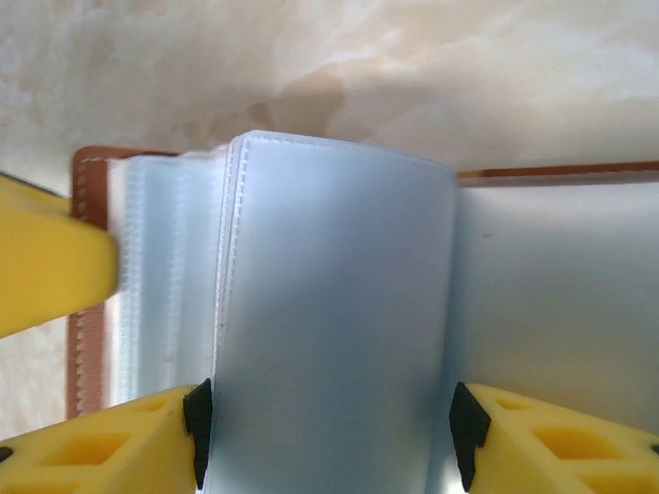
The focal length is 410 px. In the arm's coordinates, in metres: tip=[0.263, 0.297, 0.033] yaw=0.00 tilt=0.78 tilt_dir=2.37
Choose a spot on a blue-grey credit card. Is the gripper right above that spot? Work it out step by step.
Blue-grey credit card: at (336, 309)
Spot straight below the gripper: (332, 404)
Gap right in the picture ≈ 0.004 m
Gap up in the picture ≈ 0.023 m
Picture right, in the arm's axes = (cos(yaw), sin(yaw)) = (cos(0.00), sin(0.00)) = (1.000, 0.000)
Picture up, in the arm's axes = (-sin(yaw), cos(yaw)) = (0.000, 1.000)
Move = gap right * picture right + gap up * picture up = 0.004 * (1.000, 0.000) + 0.023 * (0.000, 1.000) = (0.004, 0.023) m
New position = tip + move = (0.263, 0.297) + (0.004, 0.023) = (0.267, 0.320) m
Length of the move = sqrt(0.004^2 + 0.023^2) = 0.023 m
Lined up (within 0.02 m)? 0.023 >= 0.02, so no
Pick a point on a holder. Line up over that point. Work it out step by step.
Holder: at (89, 185)
Spot straight below the gripper: (332, 404)
Gap right in the picture ≈ -0.046 m
Gap up in the picture ≈ 0.052 m
Picture right, in the arm's axes = (cos(yaw), sin(yaw)) = (cos(0.00), sin(0.00)) = (1.000, 0.000)
Picture up, in the arm's axes = (-sin(yaw), cos(yaw)) = (0.000, 1.000)
Move = gap right * picture right + gap up * picture up = -0.046 * (1.000, 0.000) + 0.052 * (0.000, 1.000) = (-0.046, 0.052) m
New position = tip + move = (0.263, 0.297) + (-0.046, 0.052) = (0.217, 0.349) m
Length of the move = sqrt((-0.046)^2 + 0.052^2) = 0.069 m
Lined up before moving (within 0.02 m)? 0.069 >= 0.02, so no
